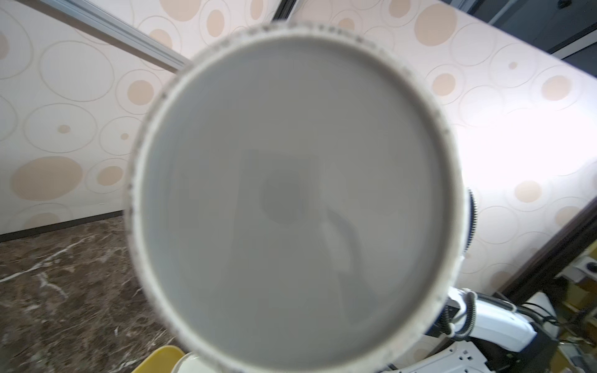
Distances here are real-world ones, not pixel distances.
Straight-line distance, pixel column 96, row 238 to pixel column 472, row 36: 42.4in.
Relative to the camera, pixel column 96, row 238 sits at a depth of 19.4in.
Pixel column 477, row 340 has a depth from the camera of 15.6in.
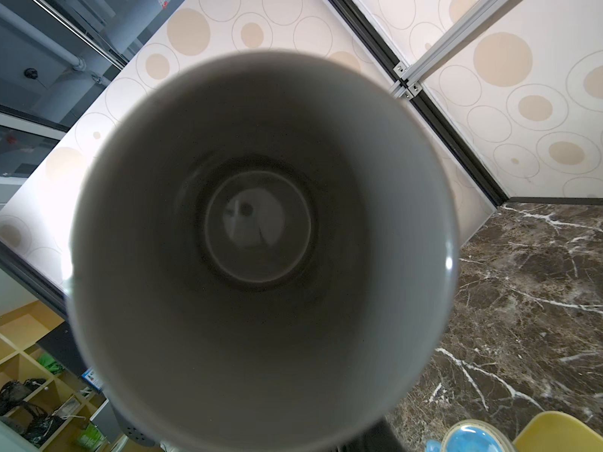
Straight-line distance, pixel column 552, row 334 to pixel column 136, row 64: 39.2in.
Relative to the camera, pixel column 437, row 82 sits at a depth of 24.7in.
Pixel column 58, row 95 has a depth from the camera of 80.0in.
